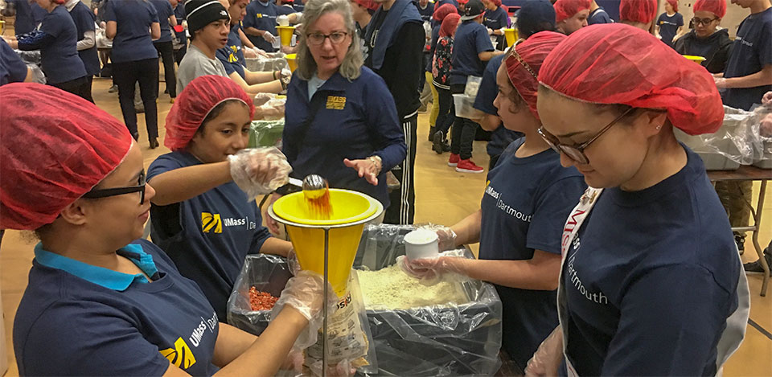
Need depth of the eyeglasses at (580, 148) from the camera. No need to be exact. Spell it out.
=> One thousand one hundred twenty-two millimetres
Estimate how far from the lens the young girl with hairnet at (637, 212) is. No need to be exact. Spell it out.
=> One thousand one hundred eighteen millimetres
